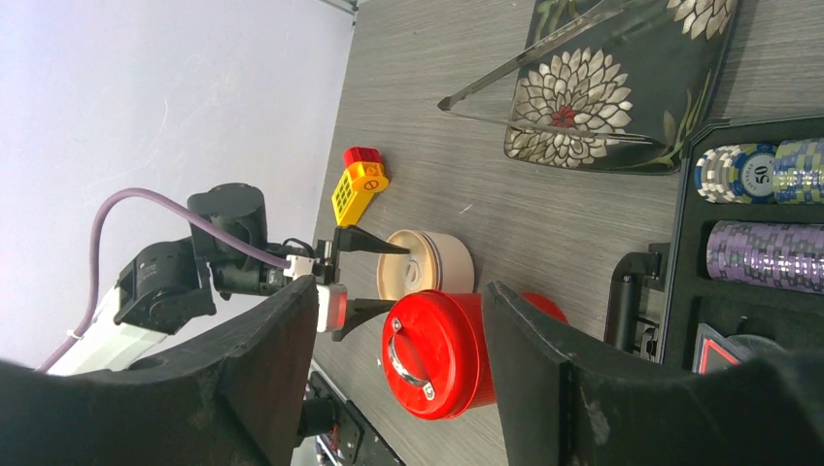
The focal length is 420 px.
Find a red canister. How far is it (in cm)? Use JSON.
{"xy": [433, 344], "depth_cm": 33.7}
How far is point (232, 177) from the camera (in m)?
0.856
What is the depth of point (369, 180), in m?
0.671
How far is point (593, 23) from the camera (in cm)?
40.6
